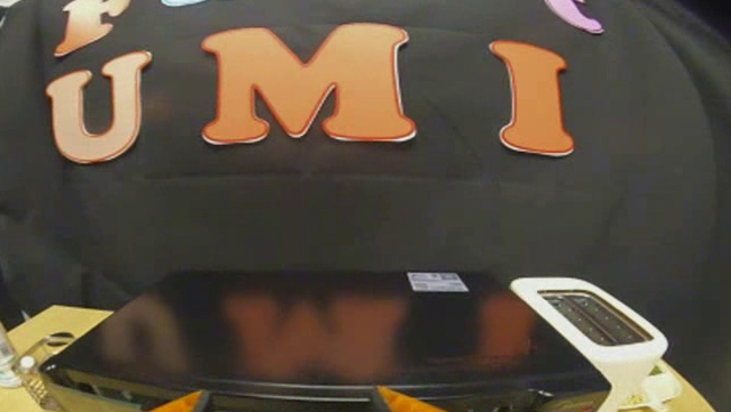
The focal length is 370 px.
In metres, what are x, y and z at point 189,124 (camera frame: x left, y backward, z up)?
(0.343, -0.686, 0.202)

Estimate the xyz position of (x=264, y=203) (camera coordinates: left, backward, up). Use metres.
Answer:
(0.197, -0.716, 0.008)

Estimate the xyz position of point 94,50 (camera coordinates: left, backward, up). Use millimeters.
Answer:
(607, -655, 478)

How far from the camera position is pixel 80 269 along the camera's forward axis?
2.552 ft

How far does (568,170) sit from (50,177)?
4.017ft

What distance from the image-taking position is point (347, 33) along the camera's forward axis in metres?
0.644

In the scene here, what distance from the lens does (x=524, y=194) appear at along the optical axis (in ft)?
2.294

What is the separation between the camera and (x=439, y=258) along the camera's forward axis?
72.5 cm

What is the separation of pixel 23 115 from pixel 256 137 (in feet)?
2.390

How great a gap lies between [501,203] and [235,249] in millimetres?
550

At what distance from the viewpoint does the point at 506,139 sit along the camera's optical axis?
0.680 meters

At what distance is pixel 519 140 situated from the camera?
680 millimetres

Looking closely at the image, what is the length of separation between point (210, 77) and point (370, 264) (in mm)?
538

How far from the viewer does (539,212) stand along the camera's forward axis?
705 mm

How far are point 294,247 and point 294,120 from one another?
28.5 centimetres

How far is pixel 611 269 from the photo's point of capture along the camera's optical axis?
72.0 cm

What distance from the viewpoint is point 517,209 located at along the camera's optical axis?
70.5 centimetres

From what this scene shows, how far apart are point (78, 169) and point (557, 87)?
3.602 feet
